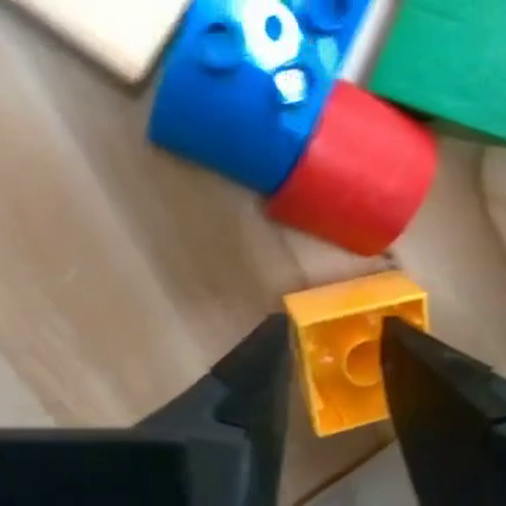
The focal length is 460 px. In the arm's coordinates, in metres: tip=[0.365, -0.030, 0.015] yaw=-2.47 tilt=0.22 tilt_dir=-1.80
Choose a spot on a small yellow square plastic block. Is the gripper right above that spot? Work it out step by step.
Small yellow square plastic block: pixel (350, 349)
Where the gripper would land: (334, 329)
Gap right in the image ~ 0.003 m
Gap up in the image ~ -0.005 m
Image right, in the arm's axes = (cos(yaw), sin(yaw)) = (cos(-2.47), sin(-2.47)) = (-0.783, -0.622)
Image up, in the arm's axes = (-sin(yaw), cos(yaw)) = (0.622, -0.783)
Move = gap right * image right + gap up * image up = 0.003 * (-0.783, -0.622) + (-0.005) * (0.622, -0.783) = (-0.005, 0.002) m
Goal = tip + move = (0.365, -0.030) + (-0.005, 0.002) = (0.360, -0.028) m
Distance to move = sqrt((-0.005)**2 + 0.002**2) = 0.005 m
Lined up (within 0.02 m)? 0.005 < 0.02, so yes
